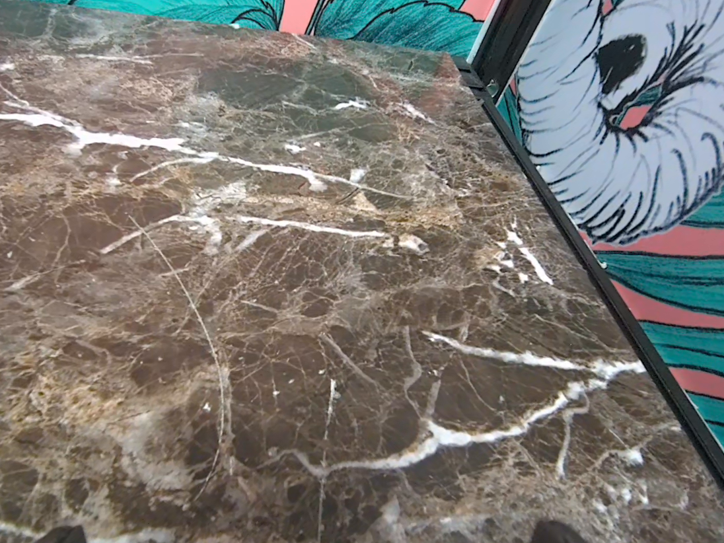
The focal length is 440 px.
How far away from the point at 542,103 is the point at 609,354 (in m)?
0.266

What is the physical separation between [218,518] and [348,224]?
155 millimetres

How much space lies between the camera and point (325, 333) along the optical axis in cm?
20.3

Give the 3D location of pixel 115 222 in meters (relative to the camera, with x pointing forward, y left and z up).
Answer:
(0.205, 0.122, 0.022)

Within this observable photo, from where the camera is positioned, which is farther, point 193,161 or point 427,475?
point 193,161

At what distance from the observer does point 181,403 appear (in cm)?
16.3

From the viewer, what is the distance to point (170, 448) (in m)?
0.152

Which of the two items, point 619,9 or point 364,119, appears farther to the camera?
point 619,9

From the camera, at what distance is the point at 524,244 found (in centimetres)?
28.5

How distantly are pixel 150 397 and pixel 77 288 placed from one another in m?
0.060

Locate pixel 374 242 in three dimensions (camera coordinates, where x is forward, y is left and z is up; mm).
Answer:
(251, -5, 15)

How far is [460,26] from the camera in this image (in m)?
0.456

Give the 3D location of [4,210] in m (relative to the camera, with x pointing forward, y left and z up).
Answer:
(0.190, 0.169, 0.027)

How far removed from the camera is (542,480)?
19.2cm

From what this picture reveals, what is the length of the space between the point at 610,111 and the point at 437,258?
8.56 inches

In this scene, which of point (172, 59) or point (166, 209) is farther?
point (172, 59)

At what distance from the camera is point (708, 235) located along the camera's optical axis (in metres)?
0.309

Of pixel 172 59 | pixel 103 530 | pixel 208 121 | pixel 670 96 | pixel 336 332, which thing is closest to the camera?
pixel 103 530

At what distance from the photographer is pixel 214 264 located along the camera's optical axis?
0.682 feet

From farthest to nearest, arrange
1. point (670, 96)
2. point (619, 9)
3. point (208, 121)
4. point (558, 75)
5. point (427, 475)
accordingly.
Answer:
1. point (558, 75)
2. point (619, 9)
3. point (670, 96)
4. point (208, 121)
5. point (427, 475)

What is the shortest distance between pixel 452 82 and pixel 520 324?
0.738 ft

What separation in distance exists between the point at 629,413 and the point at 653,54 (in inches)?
9.63

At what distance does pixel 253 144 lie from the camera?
0.889 feet
